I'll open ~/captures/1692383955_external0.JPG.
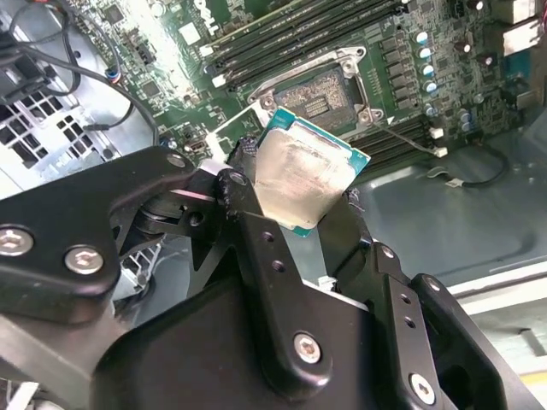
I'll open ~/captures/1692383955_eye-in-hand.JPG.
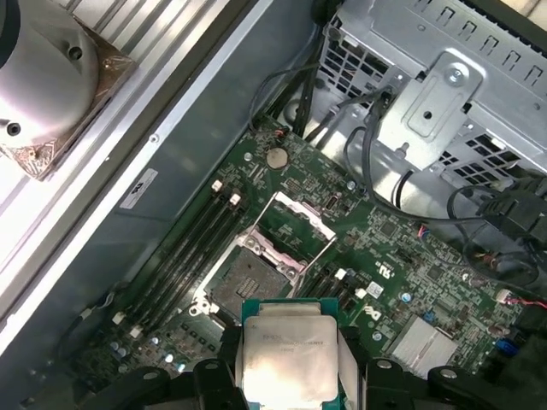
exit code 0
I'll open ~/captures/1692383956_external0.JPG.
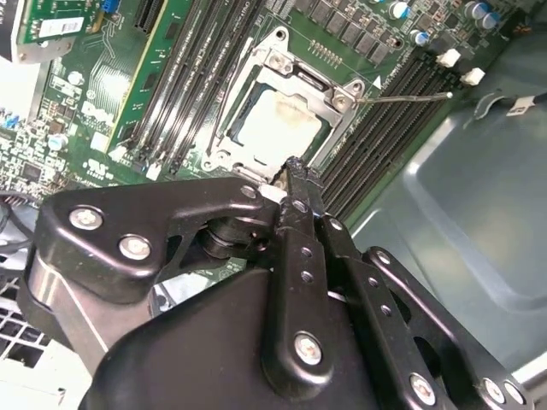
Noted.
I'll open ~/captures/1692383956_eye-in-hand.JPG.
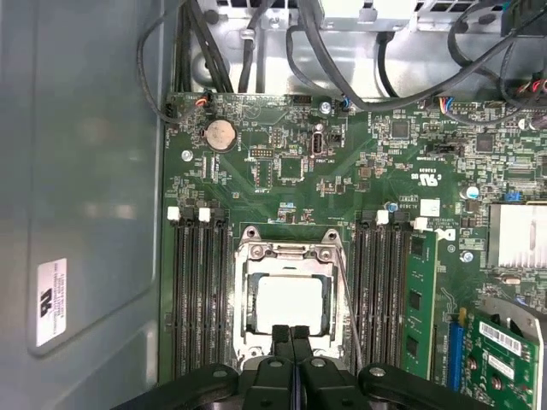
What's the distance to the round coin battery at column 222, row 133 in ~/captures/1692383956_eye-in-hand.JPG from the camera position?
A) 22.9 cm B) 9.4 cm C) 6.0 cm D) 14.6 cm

A

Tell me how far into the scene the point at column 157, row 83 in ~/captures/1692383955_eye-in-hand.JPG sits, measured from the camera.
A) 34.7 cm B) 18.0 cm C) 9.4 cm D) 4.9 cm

A

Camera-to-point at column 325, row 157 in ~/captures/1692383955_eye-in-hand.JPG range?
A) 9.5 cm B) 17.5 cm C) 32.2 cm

C

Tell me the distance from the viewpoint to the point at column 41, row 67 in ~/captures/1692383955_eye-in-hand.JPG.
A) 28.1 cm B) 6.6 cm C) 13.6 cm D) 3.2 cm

A

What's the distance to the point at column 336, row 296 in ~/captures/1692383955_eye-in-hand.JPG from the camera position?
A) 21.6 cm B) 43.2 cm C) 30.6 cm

C

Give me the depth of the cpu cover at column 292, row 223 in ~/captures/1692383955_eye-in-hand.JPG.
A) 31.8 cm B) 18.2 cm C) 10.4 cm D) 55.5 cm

A

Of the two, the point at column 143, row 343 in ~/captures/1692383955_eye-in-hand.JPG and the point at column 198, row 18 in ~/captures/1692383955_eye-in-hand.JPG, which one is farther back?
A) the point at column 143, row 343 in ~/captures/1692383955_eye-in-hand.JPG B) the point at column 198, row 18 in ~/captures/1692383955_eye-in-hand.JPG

B

